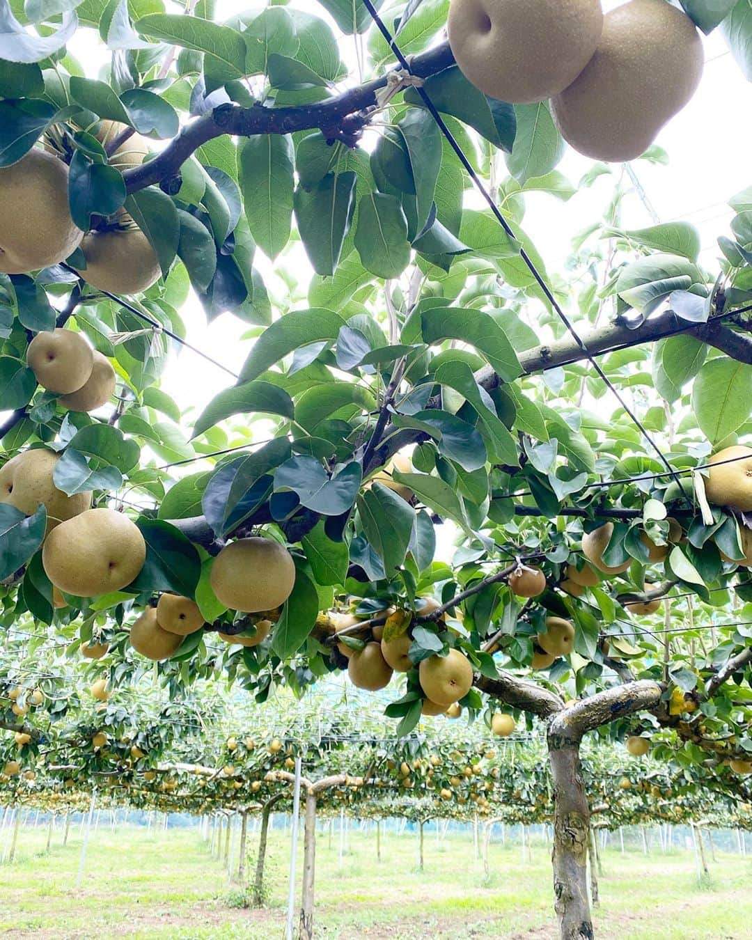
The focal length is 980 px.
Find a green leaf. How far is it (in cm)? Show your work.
Position in the image: (267, 189)
Opposite edges: (264, 134), (273, 260)
Apparent size = sqrt((273 - 264)^2 + (260 - 134)^2) = 126 px
Real size: about 10.6 cm
Depth = focal length * real size / apparent size = 980 * 10.6 / 126 = 82.4 cm
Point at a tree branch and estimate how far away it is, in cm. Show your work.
Position in the image: (281, 121)
Opposite edges: (123, 175), (453, 62)
Apparent size = sqrt((453 - 123)^2 + (175 - 62)^2) = 349 px
Real size: about 25.9 cm
Depth = focal length * real size / apparent size = 980 * 25.9 / 349 = 72.7 cm
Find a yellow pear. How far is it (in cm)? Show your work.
Position in the image: (94, 553)
Opposite edges: (43, 566), (143, 539)
Apparent size = sqrt((143 - 43)^2 + (566 - 539)^2) = 104 px
Real size: about 9.8 cm
Depth = focal length * real size / apparent size = 980 * 9.8 / 104 = 92.3 cm
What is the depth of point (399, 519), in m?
1.019
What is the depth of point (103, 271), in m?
0.835
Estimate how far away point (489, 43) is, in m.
0.630
